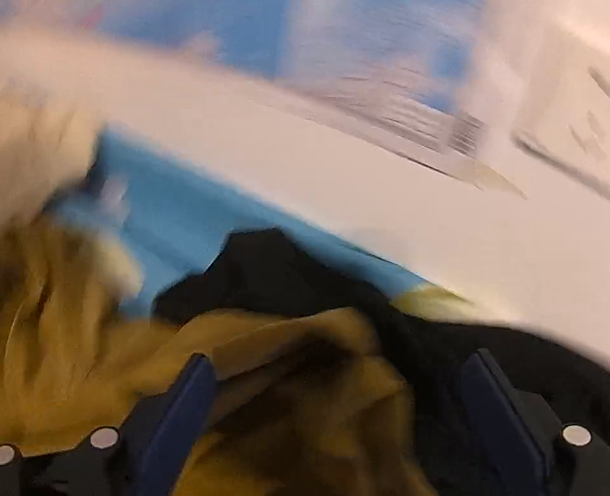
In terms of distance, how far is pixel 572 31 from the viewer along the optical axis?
16.1 cm

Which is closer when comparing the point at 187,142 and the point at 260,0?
the point at 260,0

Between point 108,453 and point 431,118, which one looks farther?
point 431,118

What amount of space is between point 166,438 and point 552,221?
249mm

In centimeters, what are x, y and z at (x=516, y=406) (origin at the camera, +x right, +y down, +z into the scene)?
(4.9, 3.7, 7.7)

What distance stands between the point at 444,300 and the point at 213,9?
0.30 metres

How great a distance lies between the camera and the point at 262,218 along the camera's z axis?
1.086 feet

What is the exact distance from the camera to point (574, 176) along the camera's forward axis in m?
0.20

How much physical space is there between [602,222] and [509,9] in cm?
14.7

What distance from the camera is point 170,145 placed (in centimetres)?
37.7

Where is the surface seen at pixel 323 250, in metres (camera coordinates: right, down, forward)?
(0.015, 0.002, 0.310)

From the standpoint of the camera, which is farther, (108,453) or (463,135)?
(463,135)

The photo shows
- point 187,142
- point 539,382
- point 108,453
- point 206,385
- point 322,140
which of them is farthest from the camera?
point 187,142

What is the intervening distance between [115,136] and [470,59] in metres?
0.38

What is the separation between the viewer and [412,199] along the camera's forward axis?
27.3cm

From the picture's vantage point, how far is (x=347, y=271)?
0.983 feet

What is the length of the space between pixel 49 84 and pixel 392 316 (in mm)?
555

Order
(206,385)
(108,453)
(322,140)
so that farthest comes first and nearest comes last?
(322,140)
(206,385)
(108,453)

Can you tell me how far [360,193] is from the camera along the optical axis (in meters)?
0.29

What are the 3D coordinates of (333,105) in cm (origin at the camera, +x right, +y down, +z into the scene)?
(1.9, -10.3, 26.9)

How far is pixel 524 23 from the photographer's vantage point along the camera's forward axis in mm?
176

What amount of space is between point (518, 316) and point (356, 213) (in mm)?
150

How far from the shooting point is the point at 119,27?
329 mm
